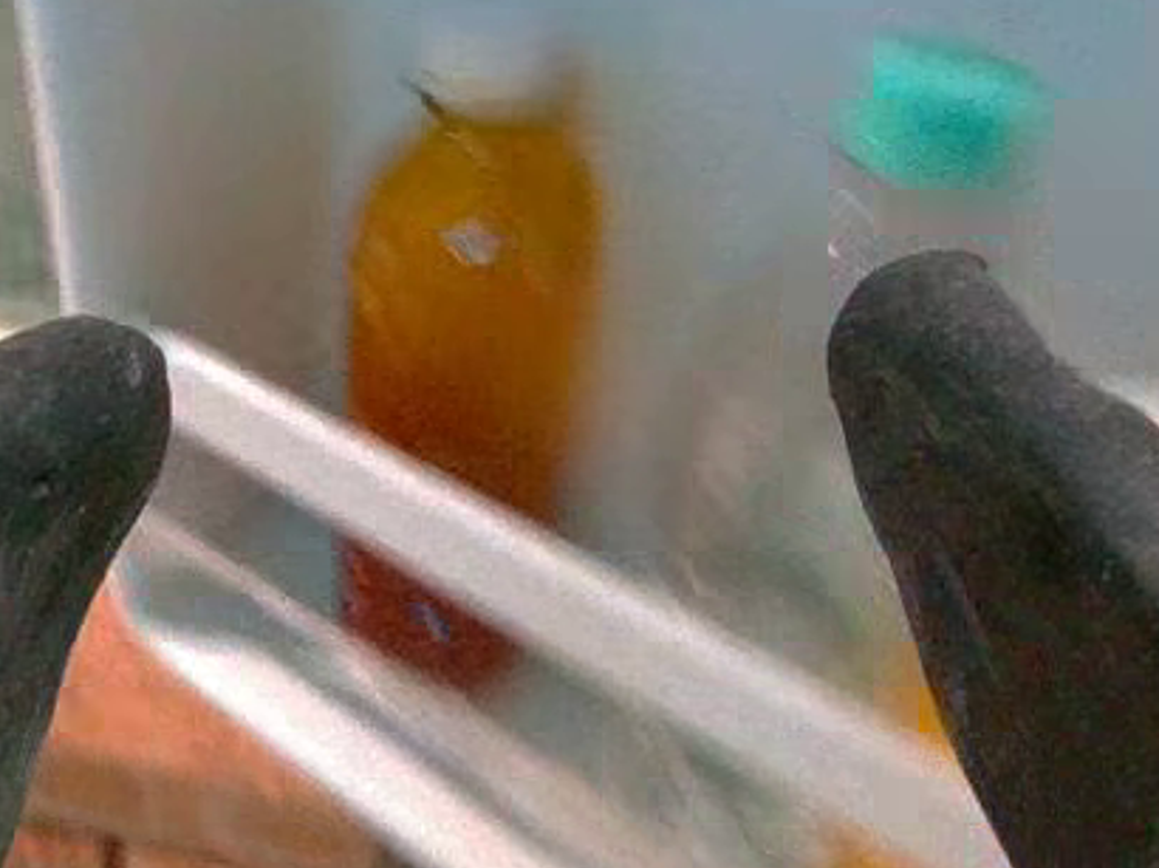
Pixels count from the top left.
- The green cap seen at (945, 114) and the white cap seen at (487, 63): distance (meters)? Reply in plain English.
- From the green cap seen at (945, 114) to the white cap seen at (487, 63) it is 0.09m.
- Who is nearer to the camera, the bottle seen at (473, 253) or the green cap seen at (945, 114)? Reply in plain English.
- In the depth comparison of the bottle seen at (473, 253) and the green cap seen at (945, 114), the closer one is the green cap.
